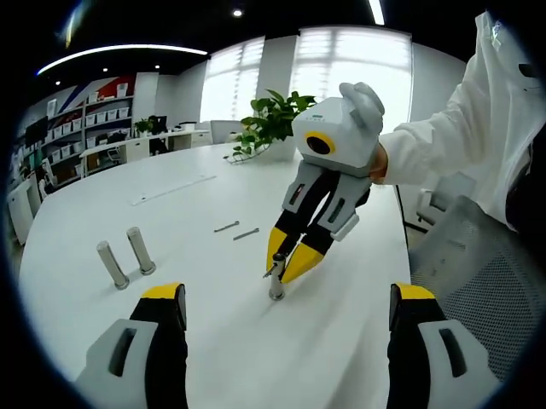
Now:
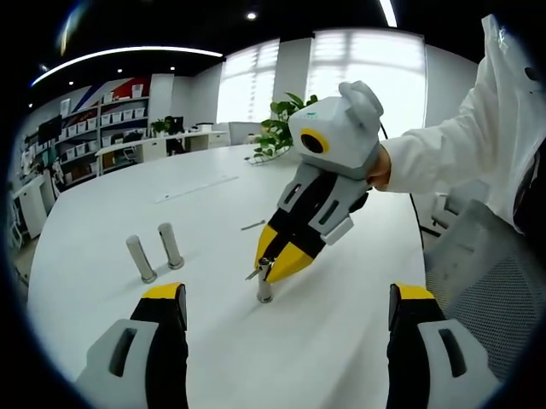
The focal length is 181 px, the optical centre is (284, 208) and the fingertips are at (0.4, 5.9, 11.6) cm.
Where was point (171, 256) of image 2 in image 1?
[142, 262]
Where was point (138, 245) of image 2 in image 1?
[108, 251]
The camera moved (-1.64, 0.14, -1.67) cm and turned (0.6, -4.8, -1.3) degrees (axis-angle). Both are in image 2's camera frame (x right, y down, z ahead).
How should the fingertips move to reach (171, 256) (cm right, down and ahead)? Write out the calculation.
Match in image 1: (142, 262)
Lens distortion: too large to triangulate
Estimated depth ≈ 20.5 cm
Right of the camera ≈ -15.2 cm
Down from the camera ≈ 6.6 cm
Offset = (right, down, depth) - fingertips = (-15.2, 6.6, 20.5) - (0.4, 5.9, 11.6) = (-15.6, 0.7, 8.9) cm
Between the fingers? no
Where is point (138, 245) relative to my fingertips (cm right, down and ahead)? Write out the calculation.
Match in image 1: (108, 251)
Lens distortion: too large to triangulate
Estimated depth ≈ 16.1 cm
Right of the camera ≈ -17.5 cm
Down from the camera ≈ 4.4 cm
Offset = (right, down, depth) - fingertips = (-17.5, 4.4, 16.1) - (0.4, 5.9, 11.6) = (-17.9, -1.5, 4.5) cm
Between the fingers? no
